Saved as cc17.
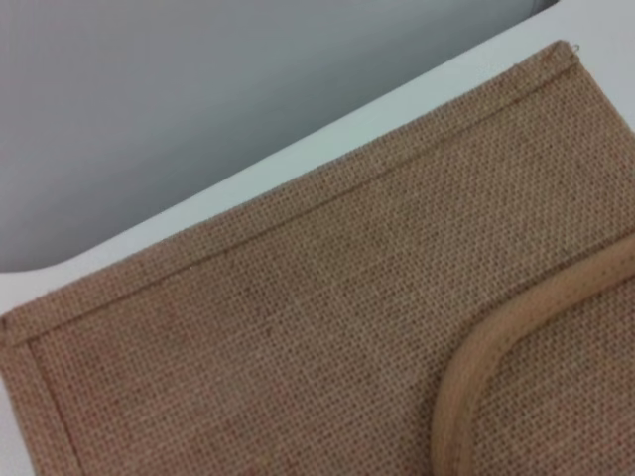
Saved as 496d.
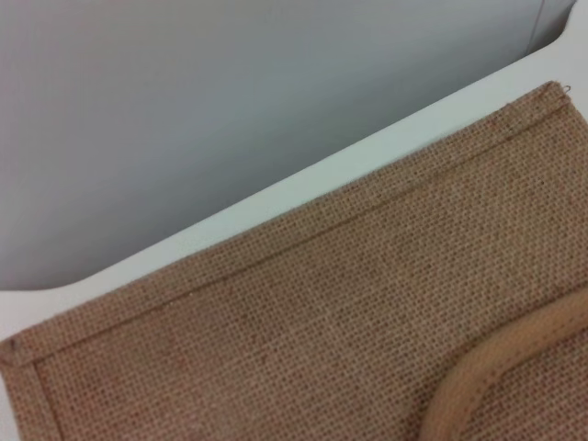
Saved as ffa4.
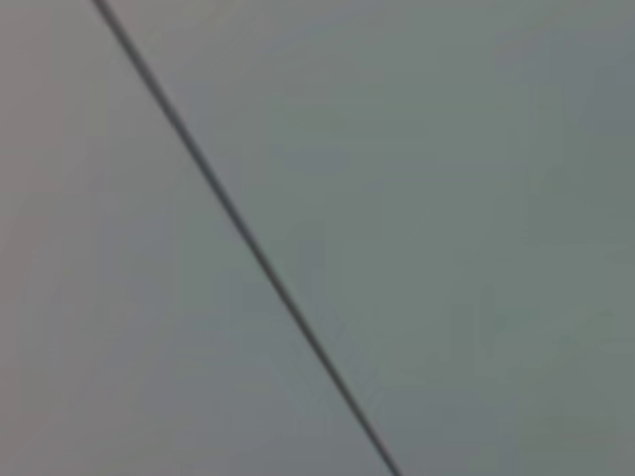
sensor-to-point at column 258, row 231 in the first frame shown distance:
24.0 centimetres
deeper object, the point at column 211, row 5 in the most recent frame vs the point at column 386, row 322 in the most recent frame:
the point at column 386, row 322 in the most recent frame
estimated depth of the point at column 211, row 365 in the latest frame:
34.9 centimetres
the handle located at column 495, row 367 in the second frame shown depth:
20.2 centimetres
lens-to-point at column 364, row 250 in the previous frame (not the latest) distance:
23.3 centimetres
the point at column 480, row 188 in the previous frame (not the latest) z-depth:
24.2 centimetres
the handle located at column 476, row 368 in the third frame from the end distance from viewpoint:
20.8 centimetres
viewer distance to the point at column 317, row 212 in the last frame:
37.2 centimetres
